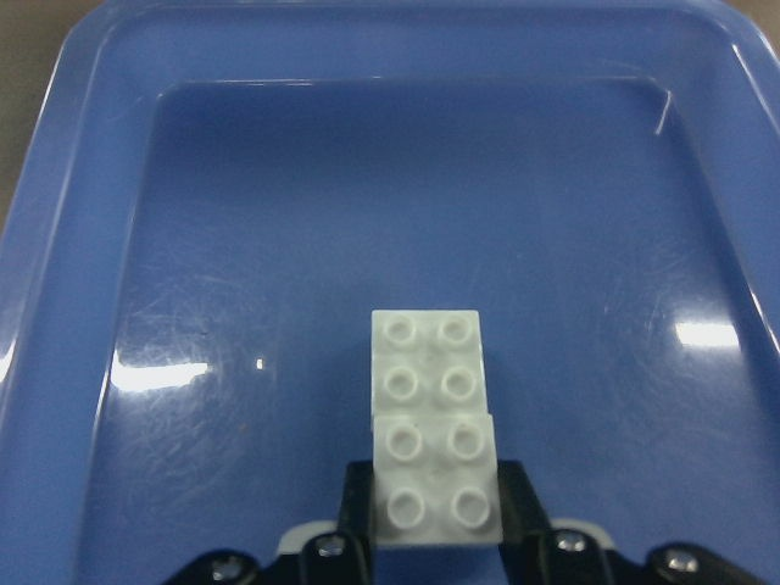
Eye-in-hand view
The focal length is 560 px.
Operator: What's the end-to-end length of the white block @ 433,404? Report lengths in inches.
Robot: approximately 2.5 in
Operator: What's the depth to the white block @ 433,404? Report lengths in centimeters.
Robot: approximately 15.4 cm
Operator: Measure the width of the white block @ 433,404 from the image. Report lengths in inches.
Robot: approximately 1.3 in
